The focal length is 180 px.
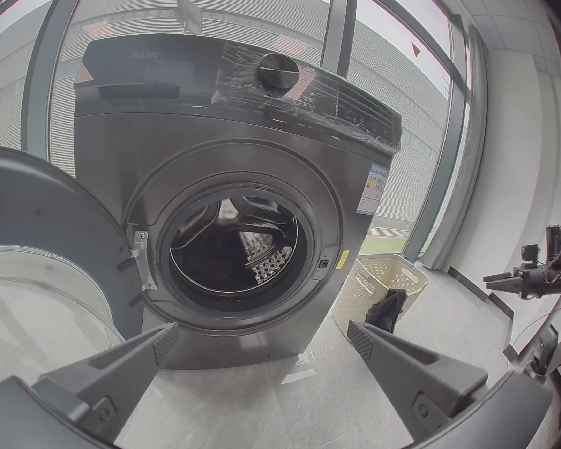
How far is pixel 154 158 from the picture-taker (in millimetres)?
212

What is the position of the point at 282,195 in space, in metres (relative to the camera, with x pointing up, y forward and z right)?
(0.049, 0.313, 0.004)

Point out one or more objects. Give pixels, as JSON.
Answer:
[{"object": "open door", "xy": [15, 246]}]

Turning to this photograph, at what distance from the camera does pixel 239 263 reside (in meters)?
0.600

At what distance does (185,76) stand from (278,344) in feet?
2.245

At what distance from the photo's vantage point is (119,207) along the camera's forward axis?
217 millimetres

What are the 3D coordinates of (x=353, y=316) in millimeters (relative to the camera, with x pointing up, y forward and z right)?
(-395, 719, 326)

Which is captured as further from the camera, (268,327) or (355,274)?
(355,274)

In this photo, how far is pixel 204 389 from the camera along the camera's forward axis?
41.6cm

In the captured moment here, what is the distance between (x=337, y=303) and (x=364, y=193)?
0.655 m

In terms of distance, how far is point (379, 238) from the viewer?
1515mm

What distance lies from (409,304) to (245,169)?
0.921 meters

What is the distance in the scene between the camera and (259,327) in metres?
0.446

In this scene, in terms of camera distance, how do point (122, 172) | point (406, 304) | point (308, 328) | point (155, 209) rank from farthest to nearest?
point (406, 304)
point (308, 328)
point (155, 209)
point (122, 172)

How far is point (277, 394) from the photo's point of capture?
1.520 feet

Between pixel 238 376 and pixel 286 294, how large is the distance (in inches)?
15.30

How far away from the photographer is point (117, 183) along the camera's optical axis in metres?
0.203

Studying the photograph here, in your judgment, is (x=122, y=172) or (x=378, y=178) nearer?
(x=122, y=172)
